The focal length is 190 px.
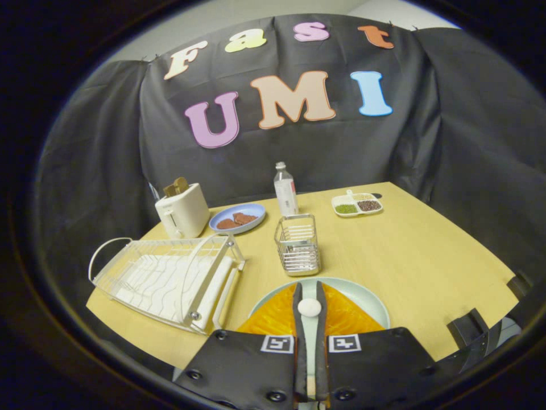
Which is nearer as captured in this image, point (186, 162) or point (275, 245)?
point (275, 245)

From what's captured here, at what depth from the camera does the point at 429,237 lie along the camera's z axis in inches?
13.69

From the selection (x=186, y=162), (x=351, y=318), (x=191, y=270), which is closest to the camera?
(x=351, y=318)

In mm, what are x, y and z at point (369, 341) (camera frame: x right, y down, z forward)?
(38, 70, 52)

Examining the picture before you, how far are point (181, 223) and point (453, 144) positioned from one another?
1.332m

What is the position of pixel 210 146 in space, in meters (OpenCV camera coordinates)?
(-0.348, -0.355, 0.915)

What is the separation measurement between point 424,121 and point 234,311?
1198mm

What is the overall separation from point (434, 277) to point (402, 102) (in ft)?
3.096

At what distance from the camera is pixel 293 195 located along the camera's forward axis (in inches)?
23.50

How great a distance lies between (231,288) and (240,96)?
0.945 meters

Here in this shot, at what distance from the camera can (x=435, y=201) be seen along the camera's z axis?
2.506 feet

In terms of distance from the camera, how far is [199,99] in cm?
81.8

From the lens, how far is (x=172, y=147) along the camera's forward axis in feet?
3.085

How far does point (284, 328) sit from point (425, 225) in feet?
1.739

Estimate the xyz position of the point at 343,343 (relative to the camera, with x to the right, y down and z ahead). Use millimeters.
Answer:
(27, 70, 56)

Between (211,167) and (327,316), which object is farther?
(211,167)

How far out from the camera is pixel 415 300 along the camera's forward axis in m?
0.215

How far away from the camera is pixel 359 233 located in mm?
454

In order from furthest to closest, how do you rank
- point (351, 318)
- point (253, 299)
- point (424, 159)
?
point (424, 159) > point (253, 299) > point (351, 318)

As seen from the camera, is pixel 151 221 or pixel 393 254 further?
pixel 151 221

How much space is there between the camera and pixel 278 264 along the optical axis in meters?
0.423

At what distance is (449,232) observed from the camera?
329 mm

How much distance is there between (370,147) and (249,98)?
2.197 ft
